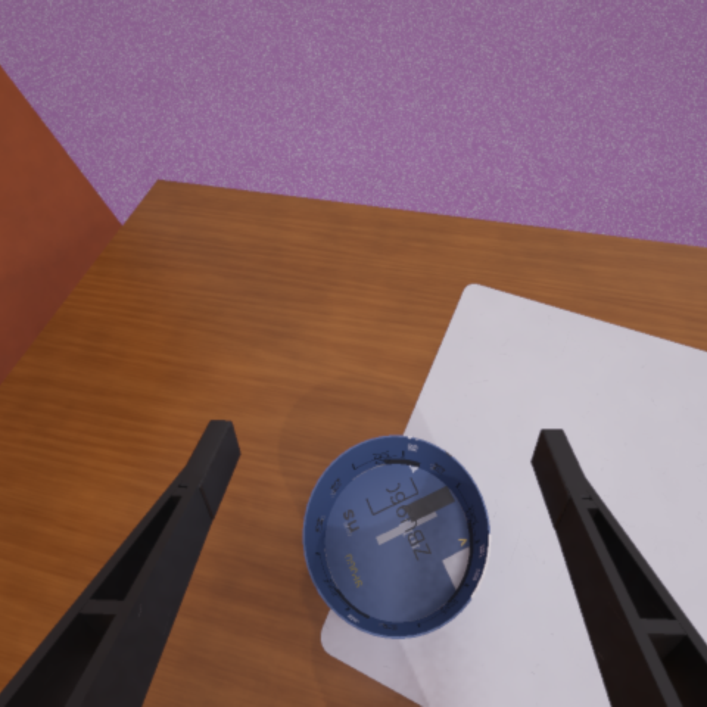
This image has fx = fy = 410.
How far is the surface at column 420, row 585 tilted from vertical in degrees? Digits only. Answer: 90
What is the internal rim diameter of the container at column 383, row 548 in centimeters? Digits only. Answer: 10.9
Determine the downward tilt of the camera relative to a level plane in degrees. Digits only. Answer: 59
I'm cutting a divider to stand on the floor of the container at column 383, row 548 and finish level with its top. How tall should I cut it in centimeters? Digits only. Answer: 5.5
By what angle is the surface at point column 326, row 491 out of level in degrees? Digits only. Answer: 87
